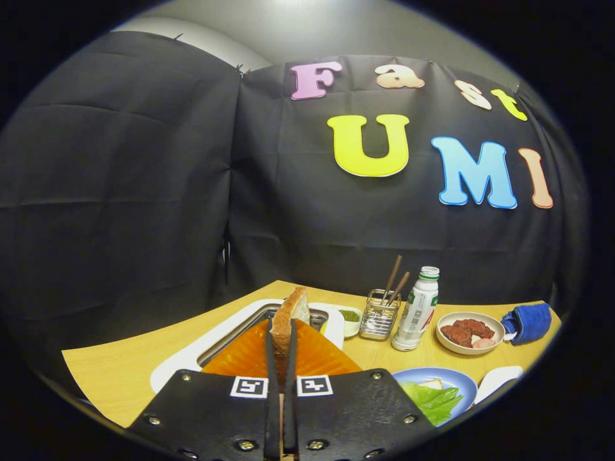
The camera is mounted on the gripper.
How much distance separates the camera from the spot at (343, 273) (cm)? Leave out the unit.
70.6
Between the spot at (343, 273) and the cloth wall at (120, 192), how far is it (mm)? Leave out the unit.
818
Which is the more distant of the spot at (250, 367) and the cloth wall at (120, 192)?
cloth wall at (120, 192)
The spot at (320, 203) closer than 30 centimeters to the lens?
No
